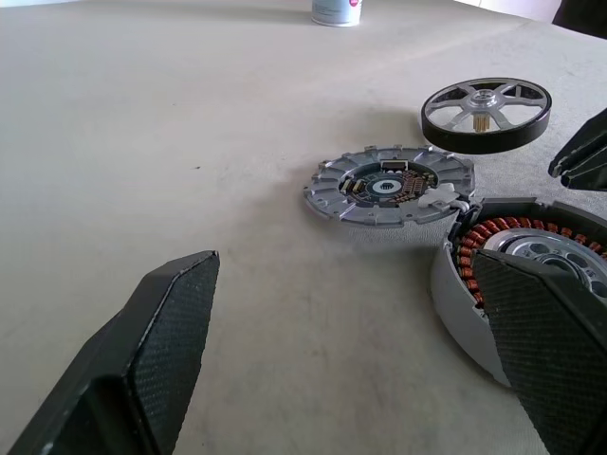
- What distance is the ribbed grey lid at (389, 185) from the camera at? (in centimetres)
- 19.6 cm
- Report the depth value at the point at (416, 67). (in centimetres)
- 36.0 cm
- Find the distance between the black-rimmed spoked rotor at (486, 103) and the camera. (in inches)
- 8.9 in
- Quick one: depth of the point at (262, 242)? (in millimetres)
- 186 mm
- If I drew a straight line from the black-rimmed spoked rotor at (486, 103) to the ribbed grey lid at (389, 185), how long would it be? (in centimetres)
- 9.1 cm
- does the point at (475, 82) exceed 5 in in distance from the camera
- yes
